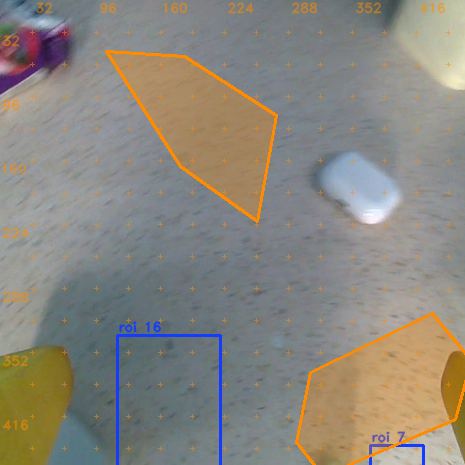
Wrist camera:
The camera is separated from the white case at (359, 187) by 273 millimeters.
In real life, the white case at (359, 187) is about 61 millimeters long.
